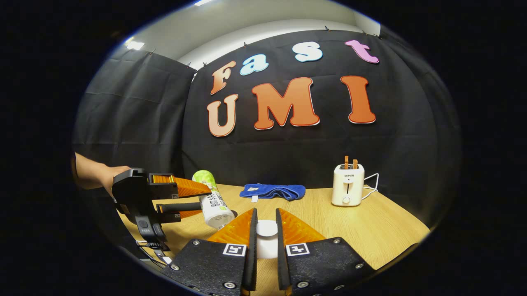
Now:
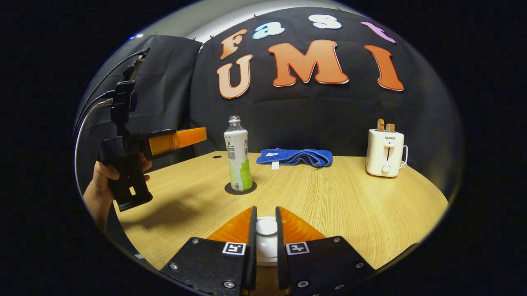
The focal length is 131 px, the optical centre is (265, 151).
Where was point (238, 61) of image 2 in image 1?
[225, 100]
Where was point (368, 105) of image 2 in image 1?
[338, 142]
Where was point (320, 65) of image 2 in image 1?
[295, 107]
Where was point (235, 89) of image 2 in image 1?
[222, 129]
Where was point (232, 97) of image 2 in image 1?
[220, 136]
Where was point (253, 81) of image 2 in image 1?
[238, 122]
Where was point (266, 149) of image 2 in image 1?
[249, 184]
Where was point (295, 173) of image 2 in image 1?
[269, 205]
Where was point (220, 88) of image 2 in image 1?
[210, 125]
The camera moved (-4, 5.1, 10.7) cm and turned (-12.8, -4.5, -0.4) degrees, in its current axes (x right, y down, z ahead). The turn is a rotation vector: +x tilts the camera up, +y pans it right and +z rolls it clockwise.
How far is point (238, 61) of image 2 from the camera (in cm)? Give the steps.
In image 1: (225, 100)
Lens distortion: too large to triangulate
Depth ≈ 57.3 cm
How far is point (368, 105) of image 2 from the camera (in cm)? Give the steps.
In image 1: (338, 142)
Lens distortion: too large to triangulate
Depth ≈ 36.7 cm
